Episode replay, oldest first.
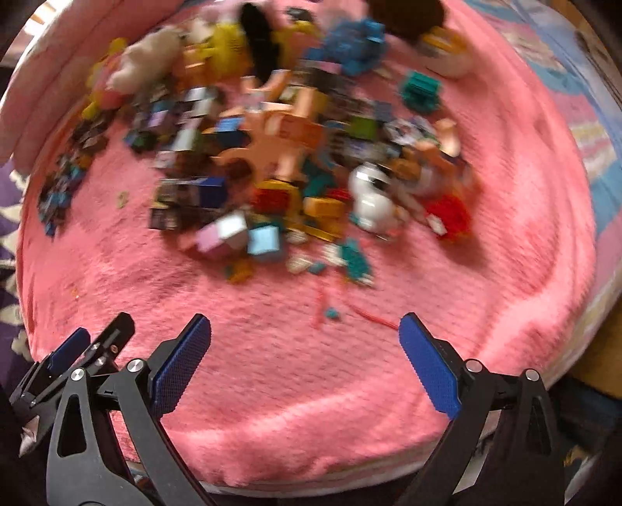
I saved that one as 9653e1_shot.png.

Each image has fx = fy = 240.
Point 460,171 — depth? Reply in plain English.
0.161 m from the camera.
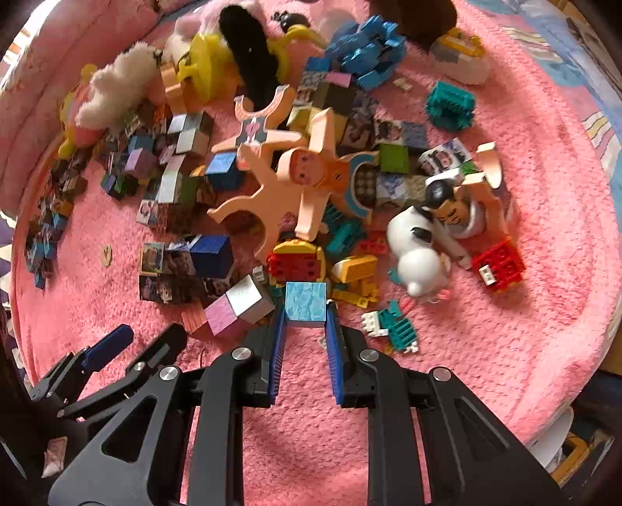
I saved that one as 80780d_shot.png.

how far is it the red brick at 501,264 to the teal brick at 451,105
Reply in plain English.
Roughly 0.124 m.
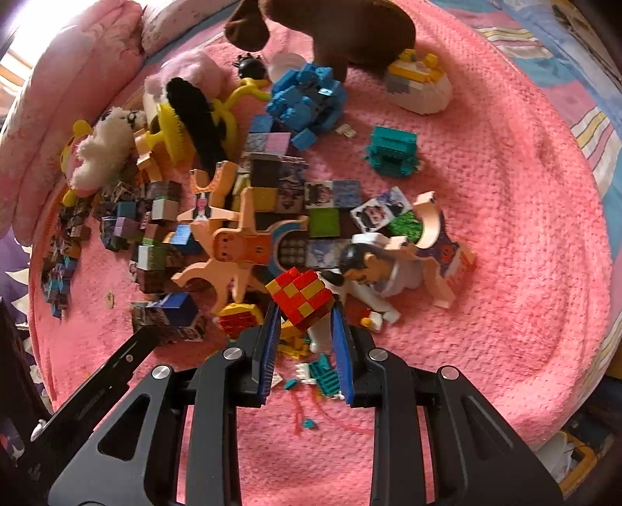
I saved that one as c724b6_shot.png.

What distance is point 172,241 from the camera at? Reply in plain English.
I'd say 0.191 m.
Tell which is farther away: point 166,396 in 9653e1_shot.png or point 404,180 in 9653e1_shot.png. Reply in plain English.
Point 404,180 in 9653e1_shot.png.
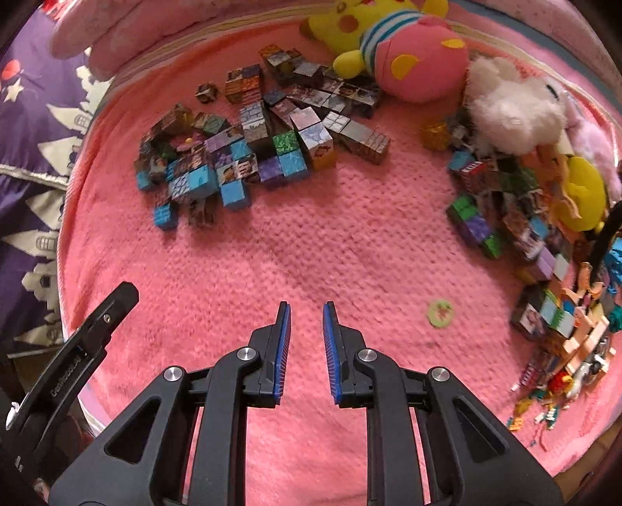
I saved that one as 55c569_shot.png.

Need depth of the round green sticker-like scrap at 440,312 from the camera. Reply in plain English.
The round green sticker-like scrap at 440,312 sits about 0.174 m away.
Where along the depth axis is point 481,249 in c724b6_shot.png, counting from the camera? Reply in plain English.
Depth: 0.148 m.
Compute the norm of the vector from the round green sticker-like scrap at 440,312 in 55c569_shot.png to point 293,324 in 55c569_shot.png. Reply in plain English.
About 0.126 m.
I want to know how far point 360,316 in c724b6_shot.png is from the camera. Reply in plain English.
The camera is 0.165 m from point 360,316 in c724b6_shot.png.
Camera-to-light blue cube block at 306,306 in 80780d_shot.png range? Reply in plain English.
Depth: 0.117 m.
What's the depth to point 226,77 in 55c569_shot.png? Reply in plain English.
Close to 0.216 m.
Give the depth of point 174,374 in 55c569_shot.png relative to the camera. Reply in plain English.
It's 0.063 m away.
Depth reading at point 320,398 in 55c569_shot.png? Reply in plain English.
0.187 m from the camera.
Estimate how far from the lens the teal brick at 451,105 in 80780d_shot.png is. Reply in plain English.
Its depth is about 0.136 m.
